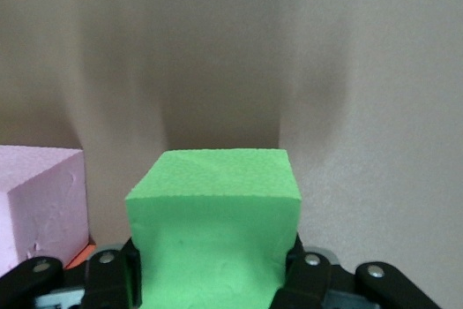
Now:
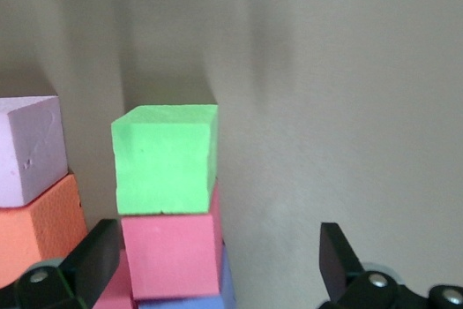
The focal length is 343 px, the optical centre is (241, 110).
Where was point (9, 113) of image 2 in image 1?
[10, 192]
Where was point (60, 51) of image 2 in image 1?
[89, 95]
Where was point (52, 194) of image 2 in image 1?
hidden
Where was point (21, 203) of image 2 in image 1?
hidden
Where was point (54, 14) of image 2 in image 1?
[84, 48]
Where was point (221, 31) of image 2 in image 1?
[302, 87]
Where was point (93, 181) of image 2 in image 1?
hidden
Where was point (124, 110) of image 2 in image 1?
hidden
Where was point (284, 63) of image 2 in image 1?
[385, 136]
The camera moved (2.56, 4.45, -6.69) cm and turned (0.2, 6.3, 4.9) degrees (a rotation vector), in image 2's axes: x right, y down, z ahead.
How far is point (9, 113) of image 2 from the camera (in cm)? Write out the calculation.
Match in image 1: (10, 192)
Lens distortion: small
Without the rotation = (10, 192) rotated by (-0.2, -6.3, -4.9) degrees = (-41, 223)
Parallax in y = 223 − 113 = 110 px
Pixels from centre = 223 − 110 = 113 px
Depth = (focal length × move down − pixels from centre × move ahead) / parallax = (343 × 4.45 − 113 × (-6.69)) / 110 = (1526.35 − (-755.97)) / 110 = 2282.32 / 110 = 20.7 cm
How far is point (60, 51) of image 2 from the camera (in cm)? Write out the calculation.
Match in image 1: (89, 95)
Lens distortion: small
Without the rotation = (89, 95) rotated by (-0.2, -6.3, -4.9) degrees = (41, 111)
Parallax in y = 111 − 51 = 60 px
Pixels from centre = 111 − 110 = 1 px
Depth = (focal length × move down − pixels from centre × move ahead) / parallax = (343 × 4.45 − 1 × (-6.69)) / 60 = (1526.35 − (-6.69)) / 60 = 1533.04 / 60 = 25.6 cm
